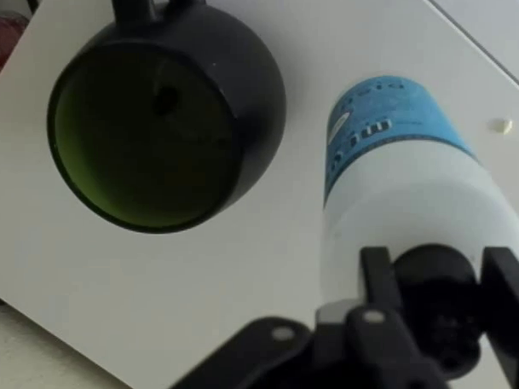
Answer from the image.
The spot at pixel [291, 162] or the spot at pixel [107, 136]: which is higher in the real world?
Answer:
The spot at pixel [107, 136]
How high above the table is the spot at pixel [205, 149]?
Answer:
Roughly 0.021 m
